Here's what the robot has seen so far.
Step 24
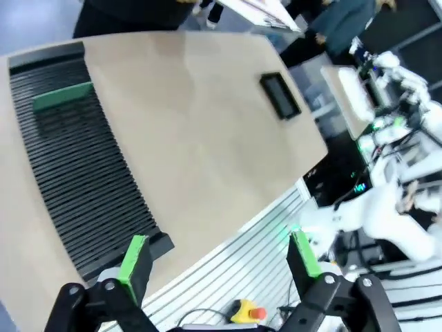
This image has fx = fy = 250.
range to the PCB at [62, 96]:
37.7cm
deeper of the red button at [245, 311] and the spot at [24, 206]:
The red button at [245, 311]
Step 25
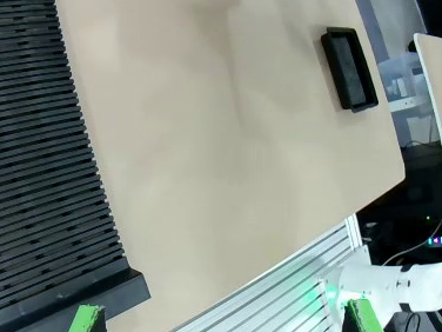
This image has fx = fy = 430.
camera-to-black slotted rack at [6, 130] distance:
39.1cm
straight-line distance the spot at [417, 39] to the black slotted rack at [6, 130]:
185.7cm
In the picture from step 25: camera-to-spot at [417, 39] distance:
176.8cm
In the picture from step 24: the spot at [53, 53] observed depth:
39.6cm
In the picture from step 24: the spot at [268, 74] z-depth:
87.5cm
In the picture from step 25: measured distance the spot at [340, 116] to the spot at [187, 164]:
43.3cm
